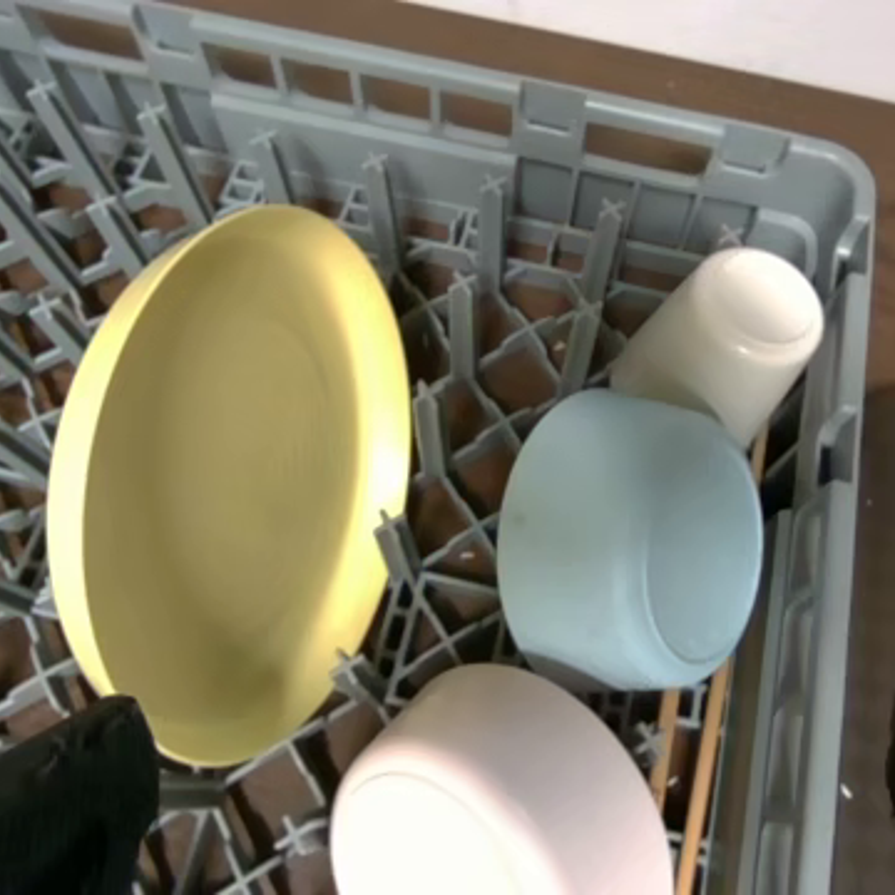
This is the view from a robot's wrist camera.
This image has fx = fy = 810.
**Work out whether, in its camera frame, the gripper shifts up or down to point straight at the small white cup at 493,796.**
Down.

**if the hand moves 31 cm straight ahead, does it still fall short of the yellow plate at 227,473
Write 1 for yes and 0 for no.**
0

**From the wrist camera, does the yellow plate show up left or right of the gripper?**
Left.

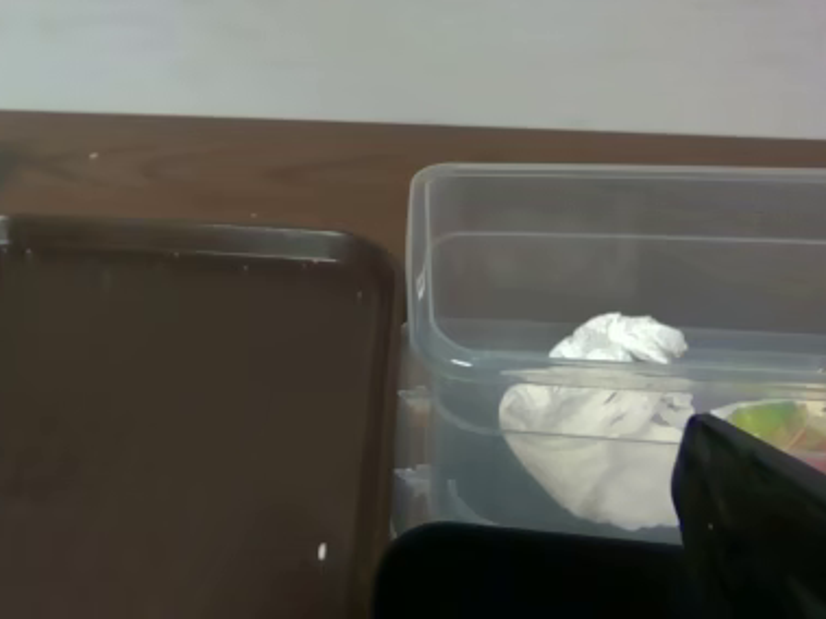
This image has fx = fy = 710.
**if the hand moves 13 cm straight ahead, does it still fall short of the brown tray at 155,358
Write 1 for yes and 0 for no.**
1

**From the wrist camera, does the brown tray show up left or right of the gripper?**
Left.

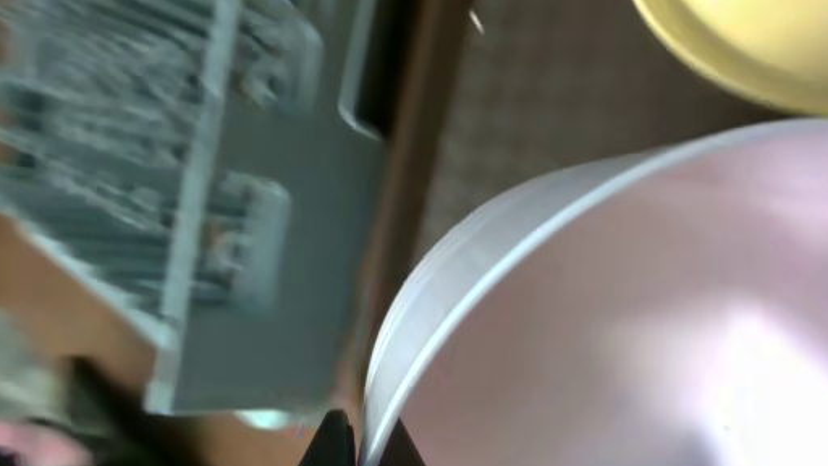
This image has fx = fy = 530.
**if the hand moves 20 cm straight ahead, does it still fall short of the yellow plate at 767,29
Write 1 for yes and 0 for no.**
0

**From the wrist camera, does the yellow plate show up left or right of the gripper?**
Right.

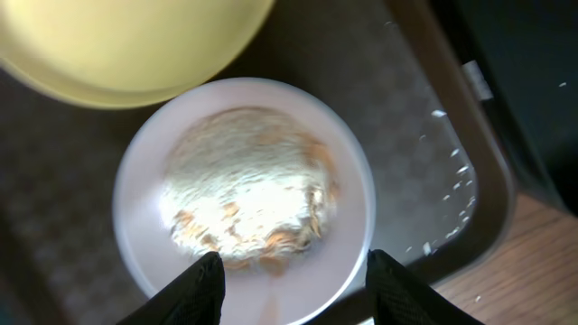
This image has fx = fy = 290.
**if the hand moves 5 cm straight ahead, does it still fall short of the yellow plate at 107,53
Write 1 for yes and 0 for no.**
1

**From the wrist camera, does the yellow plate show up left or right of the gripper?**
Left.

